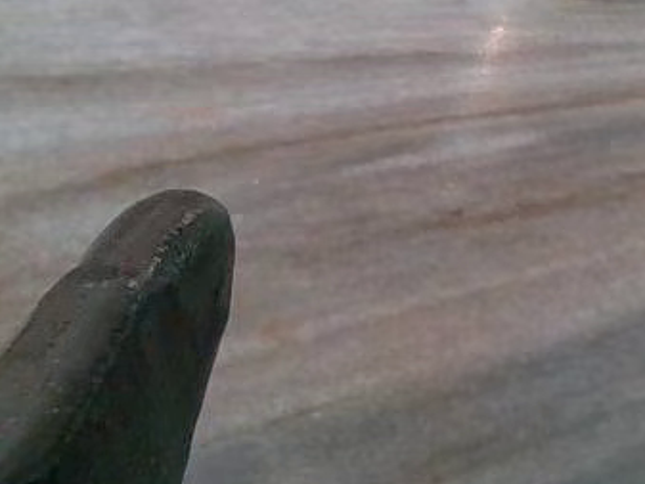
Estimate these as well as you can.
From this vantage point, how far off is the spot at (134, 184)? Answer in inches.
About 7.6 in

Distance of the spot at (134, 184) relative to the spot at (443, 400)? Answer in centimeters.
About 9.1 cm

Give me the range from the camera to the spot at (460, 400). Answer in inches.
About 6.2 in

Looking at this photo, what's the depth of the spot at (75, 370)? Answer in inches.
About 2.7 in

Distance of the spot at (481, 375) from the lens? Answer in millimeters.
About 162 mm

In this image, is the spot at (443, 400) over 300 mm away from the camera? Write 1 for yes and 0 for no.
0

